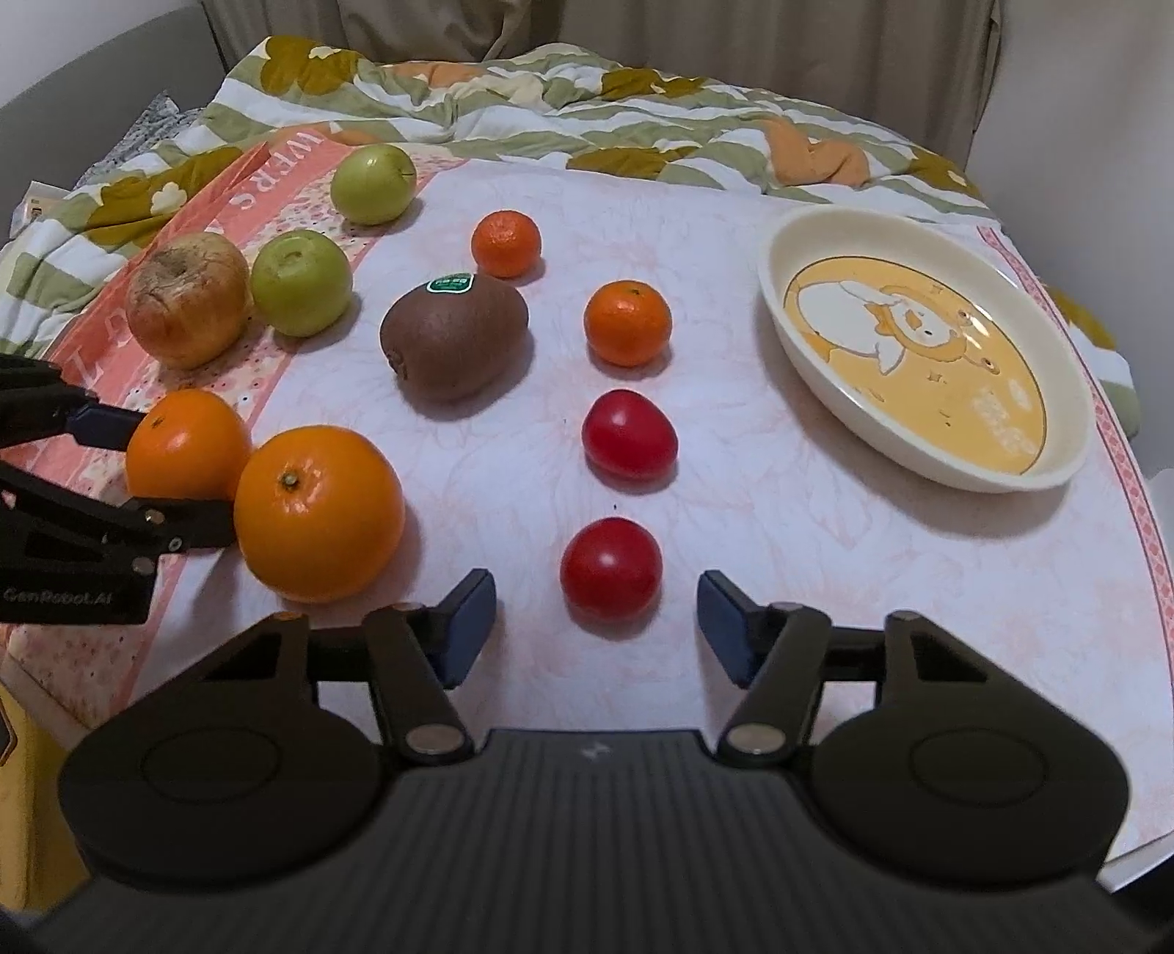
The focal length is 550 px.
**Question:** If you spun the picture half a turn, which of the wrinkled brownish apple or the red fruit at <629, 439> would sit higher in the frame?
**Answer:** The red fruit

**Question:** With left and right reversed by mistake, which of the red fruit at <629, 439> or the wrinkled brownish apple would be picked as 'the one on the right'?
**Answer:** The wrinkled brownish apple

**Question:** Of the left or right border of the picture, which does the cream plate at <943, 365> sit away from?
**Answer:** Left

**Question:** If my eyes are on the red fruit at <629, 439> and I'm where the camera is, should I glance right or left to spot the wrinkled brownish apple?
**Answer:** Left

